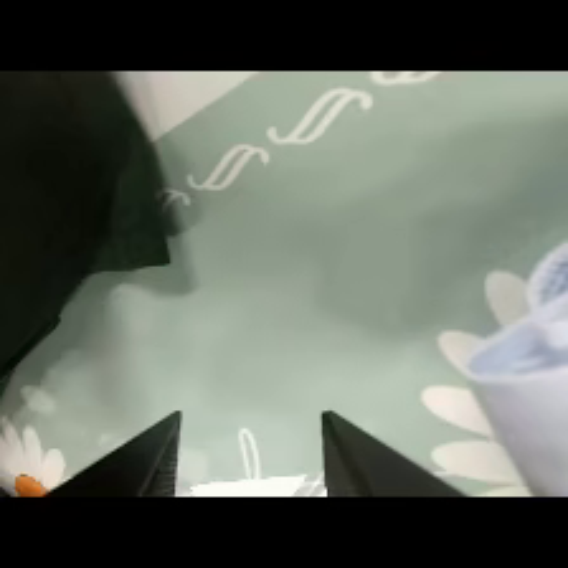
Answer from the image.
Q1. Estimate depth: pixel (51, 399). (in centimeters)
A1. approximately 30.1 centimeters

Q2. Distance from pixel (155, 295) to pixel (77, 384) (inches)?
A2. approximately 3.2 inches

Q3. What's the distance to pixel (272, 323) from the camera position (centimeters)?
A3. approximately 21.0 centimeters

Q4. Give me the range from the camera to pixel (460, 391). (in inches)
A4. approximately 7.0 inches

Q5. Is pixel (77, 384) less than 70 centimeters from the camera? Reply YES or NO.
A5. YES

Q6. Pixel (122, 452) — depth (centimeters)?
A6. approximately 15.5 centimeters

